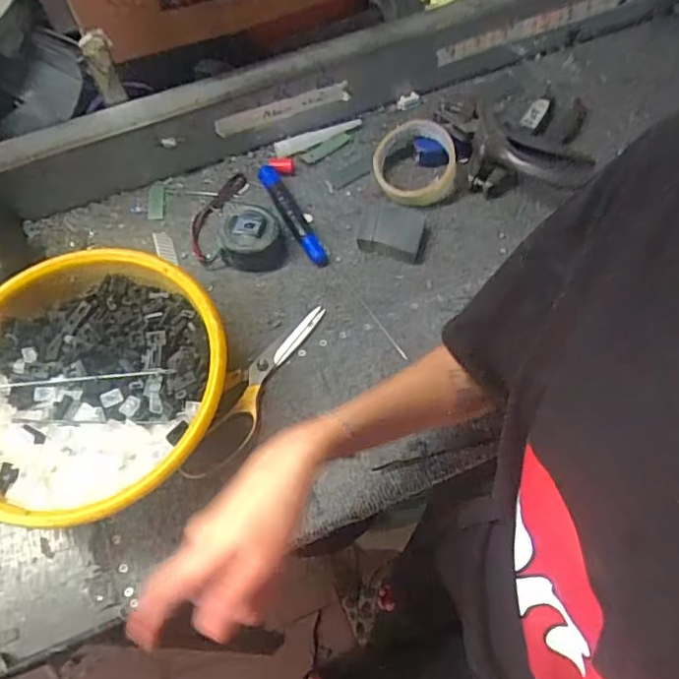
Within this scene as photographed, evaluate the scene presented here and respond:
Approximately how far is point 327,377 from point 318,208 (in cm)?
20.0

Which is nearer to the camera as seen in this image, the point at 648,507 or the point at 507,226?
the point at 648,507

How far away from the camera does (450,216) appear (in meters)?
0.624

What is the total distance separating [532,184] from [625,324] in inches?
14.24

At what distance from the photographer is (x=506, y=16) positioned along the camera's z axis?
0.659m

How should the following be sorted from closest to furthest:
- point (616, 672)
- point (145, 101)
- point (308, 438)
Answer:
point (616, 672) → point (308, 438) → point (145, 101)

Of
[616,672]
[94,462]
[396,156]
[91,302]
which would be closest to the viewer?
[616,672]

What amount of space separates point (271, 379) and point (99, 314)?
0.536 ft

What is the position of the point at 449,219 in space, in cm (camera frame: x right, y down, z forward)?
(11.8, -12.9, 62.3)

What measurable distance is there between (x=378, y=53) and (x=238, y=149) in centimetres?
18.8

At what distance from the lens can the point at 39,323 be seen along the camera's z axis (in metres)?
0.521

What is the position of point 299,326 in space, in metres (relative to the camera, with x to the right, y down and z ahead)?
(-0.039, -0.013, 0.565)

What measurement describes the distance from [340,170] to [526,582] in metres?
0.472

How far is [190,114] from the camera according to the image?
1.971 feet

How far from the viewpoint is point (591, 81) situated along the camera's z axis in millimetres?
732

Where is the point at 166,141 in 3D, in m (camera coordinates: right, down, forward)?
(-0.183, -0.210, 0.611)

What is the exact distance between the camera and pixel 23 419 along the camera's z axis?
465 mm

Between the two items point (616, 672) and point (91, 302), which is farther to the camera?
point (91, 302)

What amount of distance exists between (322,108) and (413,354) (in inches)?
12.23

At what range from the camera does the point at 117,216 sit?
24.62 inches

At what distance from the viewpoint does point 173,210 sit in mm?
638

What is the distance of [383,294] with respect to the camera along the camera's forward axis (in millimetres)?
585
